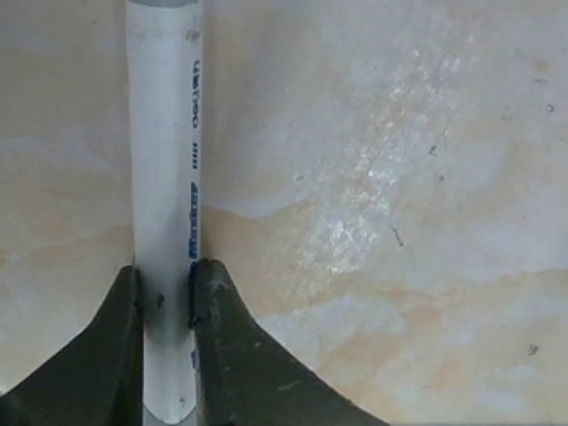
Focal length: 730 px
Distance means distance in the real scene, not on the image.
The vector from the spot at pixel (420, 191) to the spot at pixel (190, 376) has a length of 0.06 m.
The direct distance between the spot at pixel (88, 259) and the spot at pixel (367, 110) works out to 0.06 m.
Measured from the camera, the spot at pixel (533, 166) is 0.15 m away.
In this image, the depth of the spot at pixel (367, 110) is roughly 0.14 m.
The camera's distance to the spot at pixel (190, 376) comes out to 0.16 m.
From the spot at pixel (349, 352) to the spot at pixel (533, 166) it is 0.05 m.
